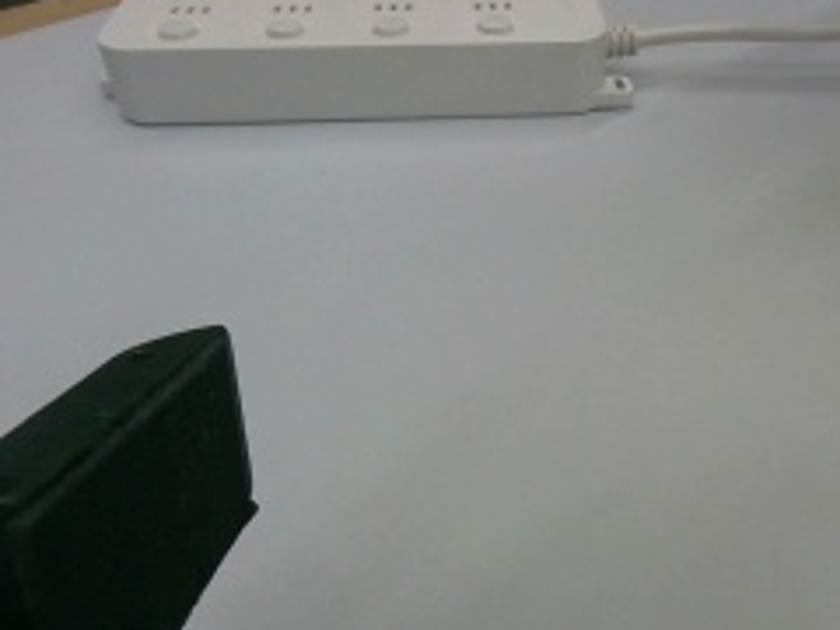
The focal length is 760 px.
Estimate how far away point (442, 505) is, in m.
0.19
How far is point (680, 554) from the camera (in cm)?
17.8
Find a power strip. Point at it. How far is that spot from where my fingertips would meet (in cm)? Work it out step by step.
Where the fingertips would meet: at (603, 409), depth ≈ 11.2 cm
Power strip: at (222, 54), depth ≈ 29.1 cm
Ahead = object depth - fingertip depth = 29.1 - 11.2 = 17.9 cm
Right of the fingertips ≈ -13.1 cm
Down from the fingertips ≈ -13.4 cm
Total distance = sqrt(ahead^2 + right^2 + down^2) = sqrt(17.9^2 + (-13.1)^2 + (-13.4)^2) = 25.9 cm
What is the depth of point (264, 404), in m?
0.21
